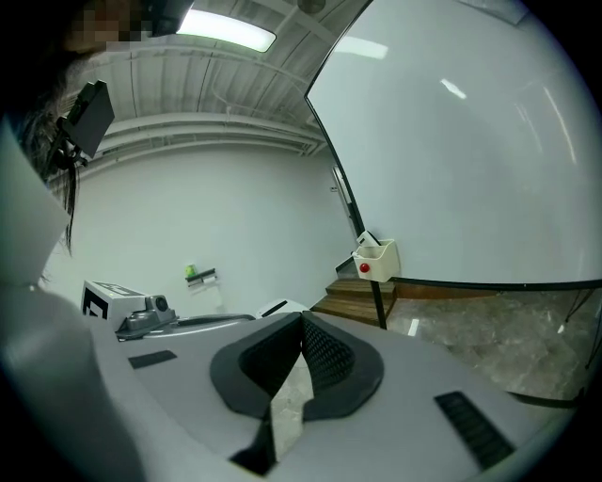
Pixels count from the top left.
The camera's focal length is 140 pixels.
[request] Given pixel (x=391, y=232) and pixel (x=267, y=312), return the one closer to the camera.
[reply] That's pixel (x=391, y=232).
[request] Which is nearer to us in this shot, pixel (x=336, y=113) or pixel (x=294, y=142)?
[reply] Pixel (x=336, y=113) is closer.
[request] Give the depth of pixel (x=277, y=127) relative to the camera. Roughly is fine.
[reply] I'd estimate 155 cm.
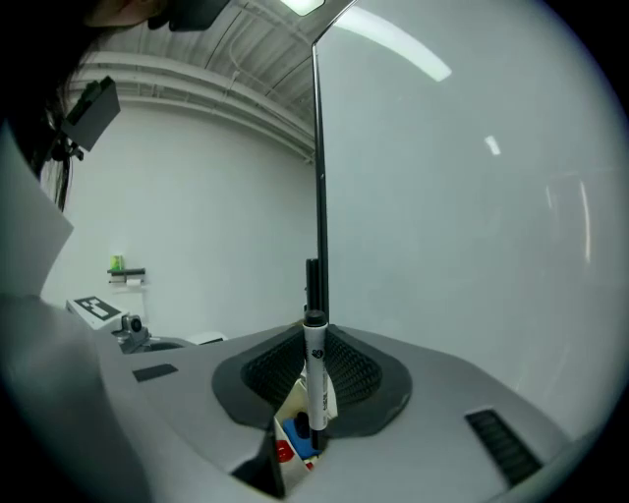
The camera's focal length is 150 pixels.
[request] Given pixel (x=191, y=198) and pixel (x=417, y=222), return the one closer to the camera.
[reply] That's pixel (x=417, y=222).
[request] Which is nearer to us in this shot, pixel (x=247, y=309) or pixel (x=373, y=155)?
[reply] Pixel (x=373, y=155) is closer.
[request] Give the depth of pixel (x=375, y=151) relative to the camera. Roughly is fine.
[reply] I'd estimate 13 cm.
